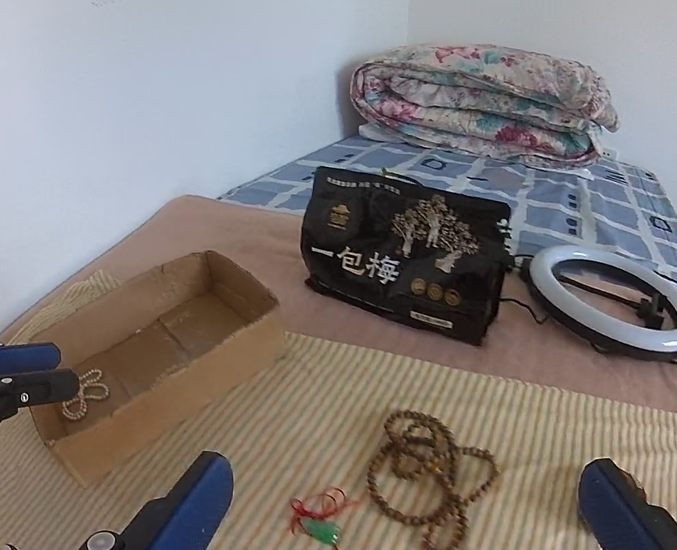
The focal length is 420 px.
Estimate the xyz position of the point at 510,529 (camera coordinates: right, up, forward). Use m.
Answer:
(0.121, -0.183, 0.245)

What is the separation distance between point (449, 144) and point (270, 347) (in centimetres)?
93.7

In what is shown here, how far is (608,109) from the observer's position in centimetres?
87.2

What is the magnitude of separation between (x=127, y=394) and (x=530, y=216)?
0.745 metres

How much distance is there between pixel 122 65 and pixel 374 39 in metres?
0.946

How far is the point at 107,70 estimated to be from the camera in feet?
1.871

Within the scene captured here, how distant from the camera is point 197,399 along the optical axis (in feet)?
1.164

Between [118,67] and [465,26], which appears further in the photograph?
[465,26]

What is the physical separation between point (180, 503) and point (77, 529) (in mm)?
300

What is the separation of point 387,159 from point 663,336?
81.2 centimetres

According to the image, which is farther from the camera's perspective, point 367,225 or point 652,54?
point 652,54

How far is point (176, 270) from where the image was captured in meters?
0.482

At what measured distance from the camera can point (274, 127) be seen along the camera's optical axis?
1.006 meters

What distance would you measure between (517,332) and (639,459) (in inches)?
8.00

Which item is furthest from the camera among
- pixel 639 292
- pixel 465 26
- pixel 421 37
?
pixel 421 37

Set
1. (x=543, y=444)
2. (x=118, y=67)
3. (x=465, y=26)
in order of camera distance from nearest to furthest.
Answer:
(x=543, y=444) → (x=118, y=67) → (x=465, y=26)

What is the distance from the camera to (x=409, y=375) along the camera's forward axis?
38.9cm

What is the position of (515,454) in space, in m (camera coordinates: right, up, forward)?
(0.144, -0.147, 0.300)

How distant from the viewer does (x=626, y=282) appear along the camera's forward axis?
1.716 feet

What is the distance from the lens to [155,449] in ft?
1.071

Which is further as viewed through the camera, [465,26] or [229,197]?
[465,26]

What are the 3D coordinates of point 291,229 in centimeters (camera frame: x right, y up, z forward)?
(-7.5, 7.3, 66.2)

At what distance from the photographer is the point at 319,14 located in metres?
0.999
